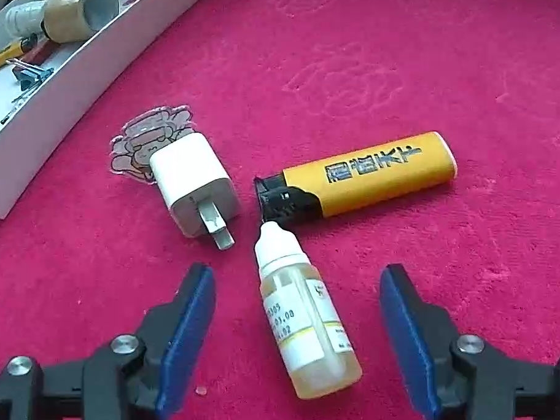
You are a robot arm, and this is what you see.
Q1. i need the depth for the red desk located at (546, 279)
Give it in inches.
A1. Somewhere near 4.5 in.

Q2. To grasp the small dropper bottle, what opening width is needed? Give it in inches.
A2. Just about 0.8 in.

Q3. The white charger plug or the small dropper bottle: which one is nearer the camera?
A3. The small dropper bottle is the nearer one.

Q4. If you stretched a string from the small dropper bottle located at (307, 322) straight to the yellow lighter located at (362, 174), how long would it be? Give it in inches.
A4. Around 2.4 in, point to point.

